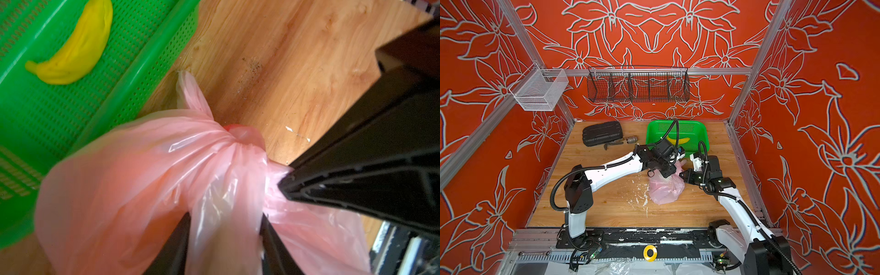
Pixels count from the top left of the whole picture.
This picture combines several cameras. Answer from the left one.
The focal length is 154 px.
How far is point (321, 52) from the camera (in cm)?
26.0
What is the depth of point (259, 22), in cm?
26.2
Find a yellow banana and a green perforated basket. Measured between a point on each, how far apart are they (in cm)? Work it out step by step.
Yellow banana: pixel (73, 52), depth ≈ 21.2 cm
Green perforated basket: pixel (142, 71), depth ≈ 17.1 cm
Offset in the image plane ≈ 12.3 cm
Depth offset = 21.2 - 17.1 = 4.1 cm
Total distance = √(offset in the image plane² + depth offset²) = √(12.3² + 4.1²) = 13.0 cm
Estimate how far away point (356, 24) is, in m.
0.268
